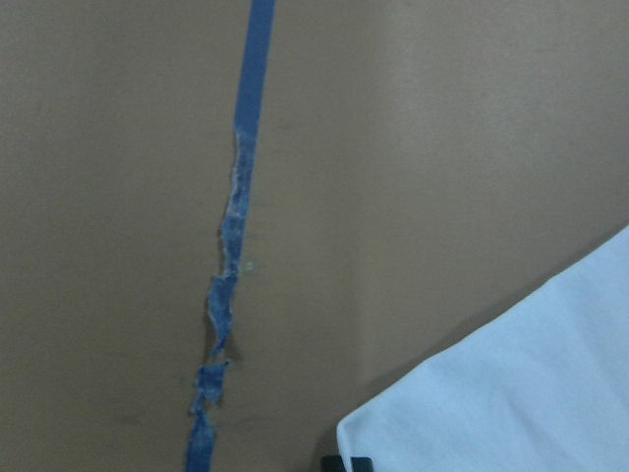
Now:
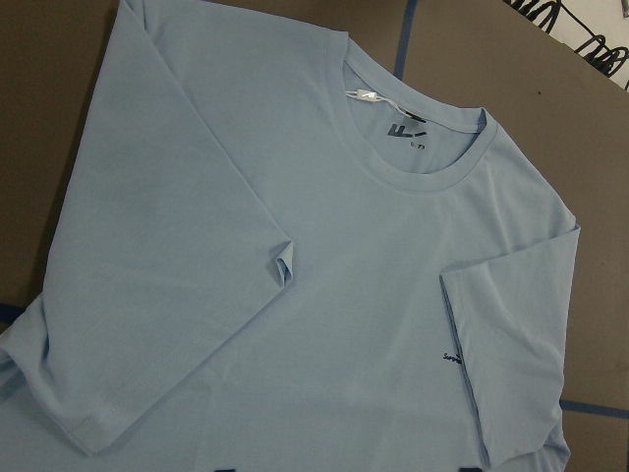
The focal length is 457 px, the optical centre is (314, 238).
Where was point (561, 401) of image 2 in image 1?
out of view
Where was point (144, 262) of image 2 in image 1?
out of view
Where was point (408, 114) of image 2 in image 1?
out of view
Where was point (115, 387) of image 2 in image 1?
out of view
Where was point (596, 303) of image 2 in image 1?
out of view
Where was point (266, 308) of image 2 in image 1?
out of view
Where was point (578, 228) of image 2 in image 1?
out of view
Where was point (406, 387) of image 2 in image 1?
out of view
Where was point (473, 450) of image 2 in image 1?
out of view
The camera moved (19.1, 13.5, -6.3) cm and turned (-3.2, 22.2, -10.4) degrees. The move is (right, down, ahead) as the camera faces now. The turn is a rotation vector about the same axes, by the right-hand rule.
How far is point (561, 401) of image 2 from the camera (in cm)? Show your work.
Same point in image 1: out of view, so can't triangulate
Depth: about 47.0 cm
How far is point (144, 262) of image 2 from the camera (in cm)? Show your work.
Same point in image 1: out of view, so can't triangulate
Depth: about 28.8 cm
